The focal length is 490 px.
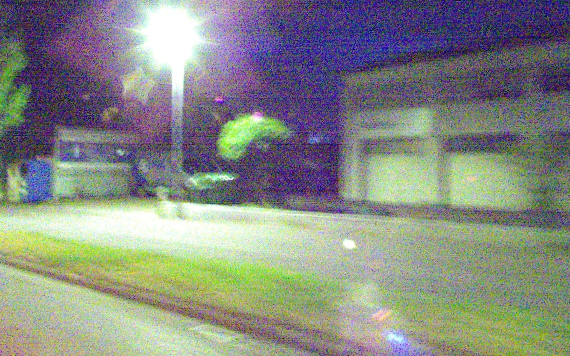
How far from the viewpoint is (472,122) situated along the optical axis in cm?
1985

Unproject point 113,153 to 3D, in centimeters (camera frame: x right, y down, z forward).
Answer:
(-993, -137, 2814)

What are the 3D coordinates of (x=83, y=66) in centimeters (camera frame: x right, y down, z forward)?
(-1343, -724, 3217)

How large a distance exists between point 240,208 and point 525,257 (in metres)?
10.3

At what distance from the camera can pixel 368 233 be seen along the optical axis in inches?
467

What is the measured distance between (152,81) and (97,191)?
12880 mm

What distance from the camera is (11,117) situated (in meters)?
13.1

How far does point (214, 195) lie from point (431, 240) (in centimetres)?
877

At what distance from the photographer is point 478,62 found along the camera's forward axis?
64.5 feet

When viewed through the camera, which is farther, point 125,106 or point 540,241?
point 125,106

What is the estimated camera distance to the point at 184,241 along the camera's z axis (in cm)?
1105

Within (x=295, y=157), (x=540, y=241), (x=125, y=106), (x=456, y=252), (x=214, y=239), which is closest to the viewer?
(x=456, y=252)

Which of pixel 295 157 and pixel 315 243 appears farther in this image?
pixel 295 157

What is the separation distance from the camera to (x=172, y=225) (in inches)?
598

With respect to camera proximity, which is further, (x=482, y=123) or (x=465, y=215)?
(x=482, y=123)

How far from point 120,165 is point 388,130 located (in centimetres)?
1562

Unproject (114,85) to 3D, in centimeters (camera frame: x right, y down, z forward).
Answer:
(-1539, -815, 4354)

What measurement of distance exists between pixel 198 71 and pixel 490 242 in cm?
3302

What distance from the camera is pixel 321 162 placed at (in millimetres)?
34430

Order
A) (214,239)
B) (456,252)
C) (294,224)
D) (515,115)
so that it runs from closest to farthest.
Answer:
1. (456,252)
2. (214,239)
3. (294,224)
4. (515,115)

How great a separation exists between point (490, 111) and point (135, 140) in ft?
64.5

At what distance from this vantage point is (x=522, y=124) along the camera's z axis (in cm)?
1870

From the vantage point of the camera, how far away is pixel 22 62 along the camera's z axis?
12.8m
